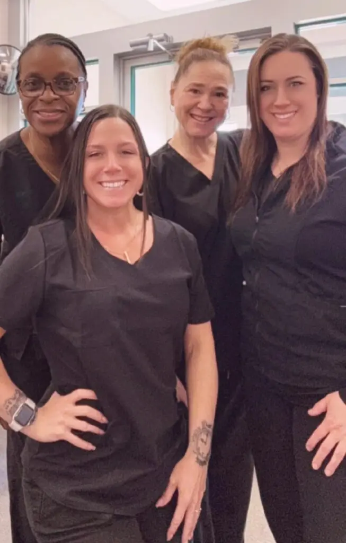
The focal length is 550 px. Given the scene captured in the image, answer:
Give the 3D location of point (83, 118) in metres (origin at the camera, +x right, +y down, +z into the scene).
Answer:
(-0.19, -0.33, 1.19)

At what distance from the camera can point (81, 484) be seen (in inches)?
42.9

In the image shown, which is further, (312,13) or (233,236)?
(312,13)

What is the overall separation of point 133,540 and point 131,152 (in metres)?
0.79

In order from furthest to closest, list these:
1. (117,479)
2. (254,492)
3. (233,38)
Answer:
(254,492) > (233,38) > (117,479)

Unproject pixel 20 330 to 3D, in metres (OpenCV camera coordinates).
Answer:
(-0.34, 0.13, 1.23)

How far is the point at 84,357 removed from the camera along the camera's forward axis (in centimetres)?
108

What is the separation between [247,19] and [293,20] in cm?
26

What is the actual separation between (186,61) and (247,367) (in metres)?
0.90

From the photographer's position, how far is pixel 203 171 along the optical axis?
162 centimetres

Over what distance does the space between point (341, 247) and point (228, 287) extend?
1.49ft

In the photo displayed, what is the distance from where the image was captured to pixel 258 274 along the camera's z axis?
130 cm

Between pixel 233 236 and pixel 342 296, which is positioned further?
pixel 233 236

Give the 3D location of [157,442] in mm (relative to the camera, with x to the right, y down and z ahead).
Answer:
(-31, 348, 1127)

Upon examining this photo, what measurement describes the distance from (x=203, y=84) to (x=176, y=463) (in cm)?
104

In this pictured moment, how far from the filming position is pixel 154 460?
1119 millimetres

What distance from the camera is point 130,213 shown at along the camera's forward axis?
4.04 ft

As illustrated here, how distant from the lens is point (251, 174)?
1420 mm

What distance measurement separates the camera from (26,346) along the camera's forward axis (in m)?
1.38

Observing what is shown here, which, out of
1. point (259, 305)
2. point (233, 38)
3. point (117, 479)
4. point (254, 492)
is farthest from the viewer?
point (254, 492)

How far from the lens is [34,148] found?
147cm

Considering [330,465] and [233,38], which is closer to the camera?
[330,465]

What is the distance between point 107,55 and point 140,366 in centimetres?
279
